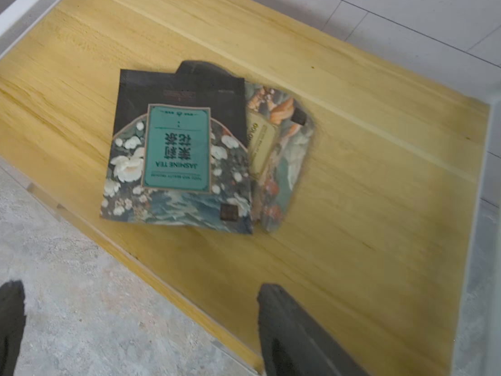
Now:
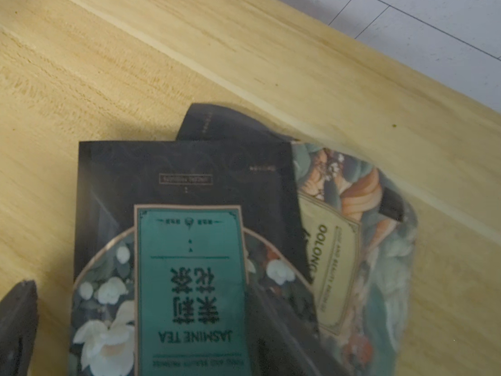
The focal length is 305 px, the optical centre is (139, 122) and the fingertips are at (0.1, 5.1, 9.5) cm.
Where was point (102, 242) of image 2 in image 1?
[129, 120]
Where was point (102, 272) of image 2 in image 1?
[128, 134]
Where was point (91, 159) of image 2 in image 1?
[126, 80]
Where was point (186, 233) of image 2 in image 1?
[176, 118]
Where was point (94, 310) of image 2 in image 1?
[122, 151]
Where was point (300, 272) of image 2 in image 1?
[241, 142]
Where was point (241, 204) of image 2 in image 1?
[211, 107]
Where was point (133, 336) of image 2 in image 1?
[142, 163]
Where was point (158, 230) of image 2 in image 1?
[160, 116]
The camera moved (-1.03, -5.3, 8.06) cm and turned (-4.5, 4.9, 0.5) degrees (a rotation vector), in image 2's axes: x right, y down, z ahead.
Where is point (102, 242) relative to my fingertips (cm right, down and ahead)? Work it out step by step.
Match in image 1: (129, 120)
Lens distortion: small
Corrected for the turn = (129, 120) rotated by (4.5, -4.9, -0.5) degrees = (103, 96)
Shift in y = 96 - 242 = -146 px
Pixels from centre = 96 - 122 = -26 px
Depth = (focal length * move down - pixels from centre * move ahead) / shift = (305 * (-5.3) - (-26) * 8.06) / (-146) = (-1616.5 - (-209.56)) / (-146) = -1406.94 / (-146) = 9.6 cm
Right of the camera ≈ -1.2 cm
Down from the camera ≈ 3.5 cm
From the fingertips = (right, down, depth) - fingertips = (-1.2, 3.5, 9.6) - (0.1, 5.1, 9.5) = (-1.3, -1.6, 0.1) cm
Between the fingers? maybe
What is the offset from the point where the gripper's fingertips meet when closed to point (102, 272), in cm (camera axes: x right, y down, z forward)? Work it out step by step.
Match in image 1: (128, 134)
Lens distortion: small
Corrected for the turn = (128, 134) rotated by (4.5, -4.9, -0.5) degrees = (102, 110)
Shift in y = 110 - 272 = -162 px
Pixels from centre = 110 - 122 = -12 px
Depth = (focal length * move down - pixels from centre * move ahead) / shift = (305 * (-5.3) - (-12) * 8.06) / (-162) = (-1616.5 - (-96.72)) / (-162) = -1519.78 / (-162) = 9.4 cm
Right of the camera ≈ -1.1 cm
Down from the camera ≈ 4.3 cm
From the fingertips = (right, down, depth) - fingertips = (-1.1, 4.3, 9.4) - (0.1, 5.1, 9.5) = (-1.2, -0.8, -0.1) cm
Between the fingers? yes
